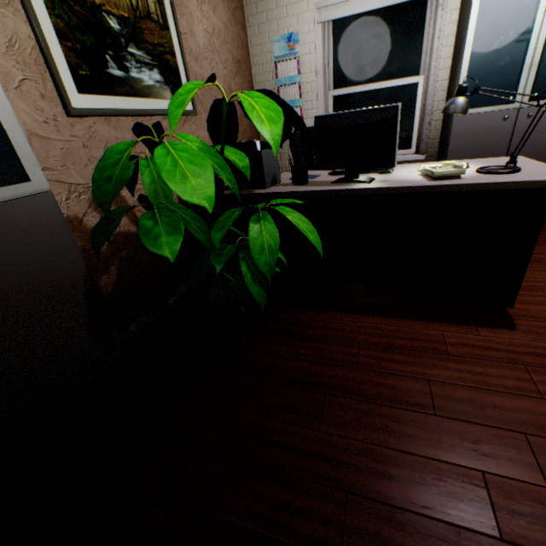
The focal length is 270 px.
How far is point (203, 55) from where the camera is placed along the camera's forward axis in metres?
2.65

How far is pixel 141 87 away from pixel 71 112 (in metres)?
0.66

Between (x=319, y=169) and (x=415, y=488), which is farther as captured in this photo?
(x=319, y=169)

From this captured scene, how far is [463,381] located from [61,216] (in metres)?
1.97

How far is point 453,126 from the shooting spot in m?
2.83

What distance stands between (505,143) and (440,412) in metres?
2.91

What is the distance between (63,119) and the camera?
4.95ft

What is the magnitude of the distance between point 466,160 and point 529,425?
5.82 ft

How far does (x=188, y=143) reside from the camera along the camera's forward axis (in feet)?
3.99

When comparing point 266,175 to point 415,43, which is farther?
point 415,43

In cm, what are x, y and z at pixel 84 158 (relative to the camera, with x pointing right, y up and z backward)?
(-112, 68, -162)

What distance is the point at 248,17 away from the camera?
3381mm

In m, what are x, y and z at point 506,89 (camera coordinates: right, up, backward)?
(2.20, 1.73, -2.57)

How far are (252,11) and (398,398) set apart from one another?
440 cm

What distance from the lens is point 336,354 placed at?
1.67 meters

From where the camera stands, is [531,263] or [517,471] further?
[531,263]

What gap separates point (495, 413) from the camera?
1.25m

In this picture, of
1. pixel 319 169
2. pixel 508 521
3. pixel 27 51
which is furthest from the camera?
pixel 319 169

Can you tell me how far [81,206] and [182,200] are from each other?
0.95 meters

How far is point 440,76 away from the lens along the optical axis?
10.1 feet

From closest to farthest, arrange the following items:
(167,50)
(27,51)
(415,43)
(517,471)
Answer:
(517,471), (27,51), (167,50), (415,43)

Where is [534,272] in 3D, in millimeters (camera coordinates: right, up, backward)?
(2097, 3, -2189)

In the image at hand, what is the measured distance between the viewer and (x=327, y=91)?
356 centimetres
